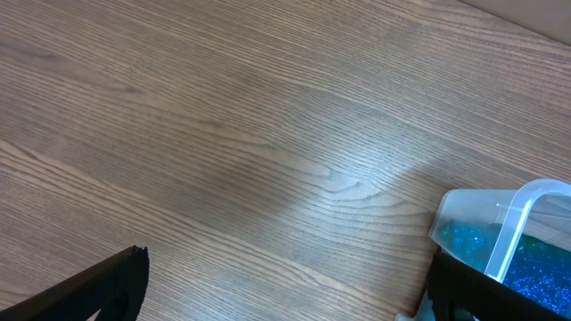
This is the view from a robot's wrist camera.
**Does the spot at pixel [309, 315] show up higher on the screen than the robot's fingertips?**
No.

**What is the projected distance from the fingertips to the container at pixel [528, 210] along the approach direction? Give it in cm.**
Approximately 11.3 cm.

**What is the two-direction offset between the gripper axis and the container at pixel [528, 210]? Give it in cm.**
Right by 18.7 cm / down by 6.0 cm.

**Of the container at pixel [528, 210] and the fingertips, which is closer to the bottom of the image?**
The fingertips.

